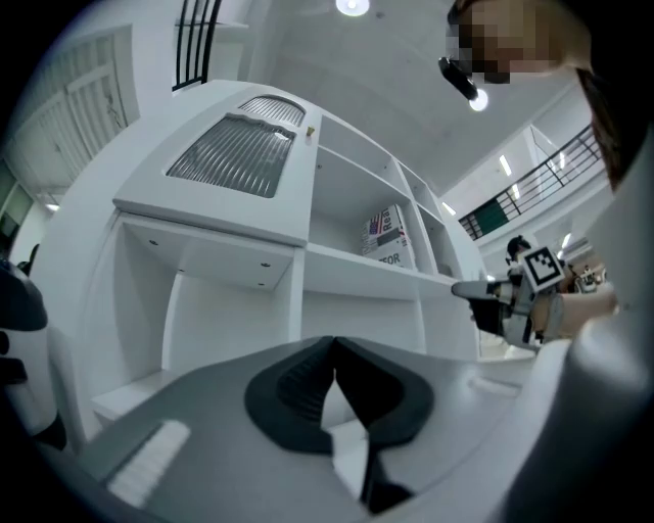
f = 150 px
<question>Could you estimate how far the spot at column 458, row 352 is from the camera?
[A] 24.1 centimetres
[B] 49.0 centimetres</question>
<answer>B</answer>
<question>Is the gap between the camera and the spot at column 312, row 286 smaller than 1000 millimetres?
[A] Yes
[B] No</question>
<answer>A</answer>
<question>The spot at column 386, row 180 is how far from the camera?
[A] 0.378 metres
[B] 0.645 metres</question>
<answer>B</answer>
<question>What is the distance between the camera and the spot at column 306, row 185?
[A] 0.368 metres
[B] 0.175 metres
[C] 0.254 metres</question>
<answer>C</answer>
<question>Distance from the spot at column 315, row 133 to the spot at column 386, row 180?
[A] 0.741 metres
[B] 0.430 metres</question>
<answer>B</answer>
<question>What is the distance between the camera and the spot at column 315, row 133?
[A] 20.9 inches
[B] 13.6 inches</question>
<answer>B</answer>
